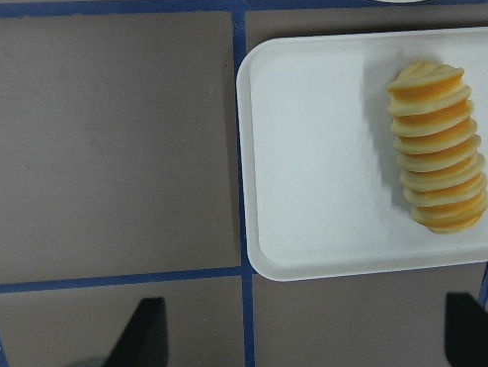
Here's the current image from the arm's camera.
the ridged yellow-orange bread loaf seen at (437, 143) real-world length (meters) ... 0.148
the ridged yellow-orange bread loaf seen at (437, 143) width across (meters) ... 0.063
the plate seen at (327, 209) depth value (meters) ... 0.410
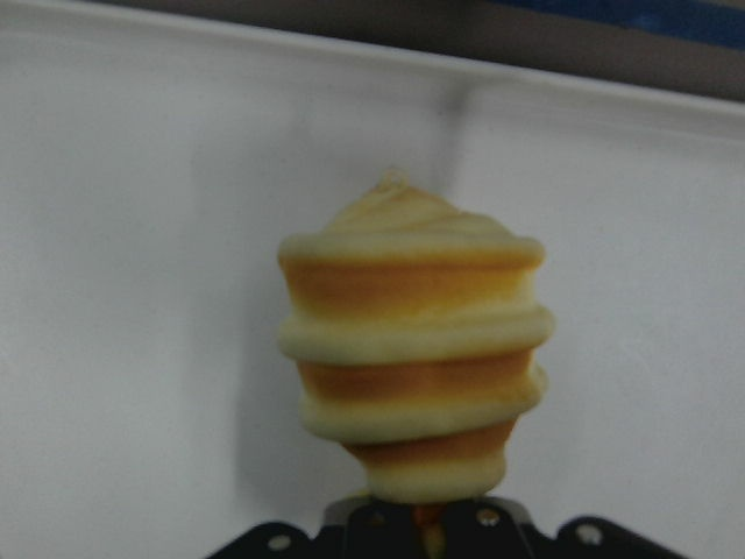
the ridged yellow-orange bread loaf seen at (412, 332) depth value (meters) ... 0.103
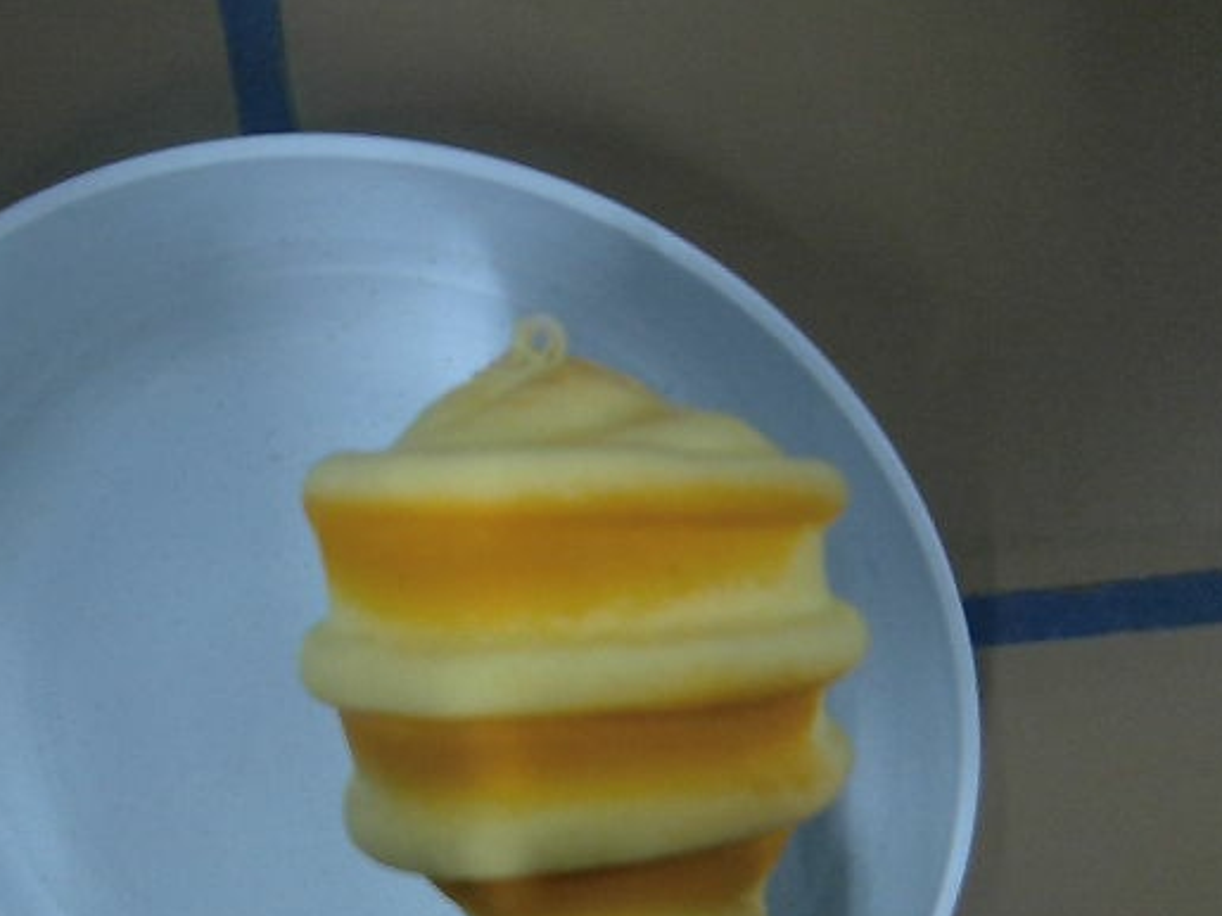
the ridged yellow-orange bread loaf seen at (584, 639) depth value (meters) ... 0.103
